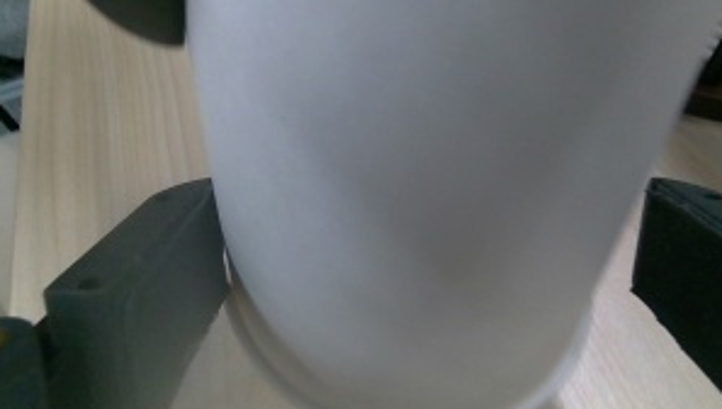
Along the camera's viewing axis, the cup at 416,125 is 47 mm out.
Along the camera's viewing axis, the spot at 667,400 is 132 mm out.
Along the camera's viewing axis, the spot at 188,222 is 76 mm out.
Along the camera's viewing axis, the spot at 582,390 is 136 mm out.
Along the camera's viewing axis, the spot at 173,317 is 72 mm out.
Along the camera's viewing axis, the spot at 127,40 is 234 mm out.
